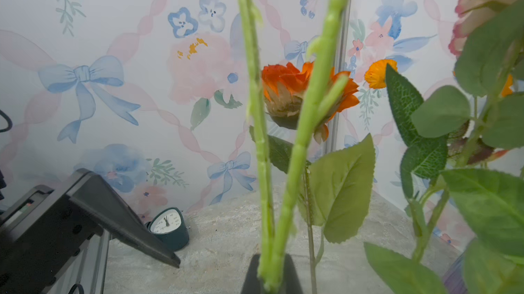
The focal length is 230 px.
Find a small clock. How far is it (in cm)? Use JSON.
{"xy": [168, 228], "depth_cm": 53.5}
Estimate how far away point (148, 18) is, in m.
0.493
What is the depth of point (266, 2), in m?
0.603
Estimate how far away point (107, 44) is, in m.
0.478
